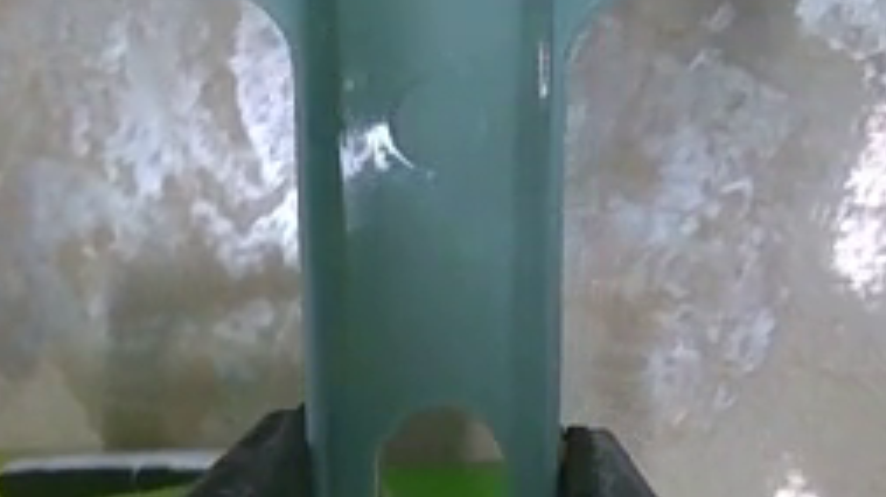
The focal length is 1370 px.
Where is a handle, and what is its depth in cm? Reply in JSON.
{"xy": [428, 50], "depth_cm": 13.8}
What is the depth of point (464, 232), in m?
0.139
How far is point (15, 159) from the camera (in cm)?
20.2
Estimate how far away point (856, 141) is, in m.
0.194
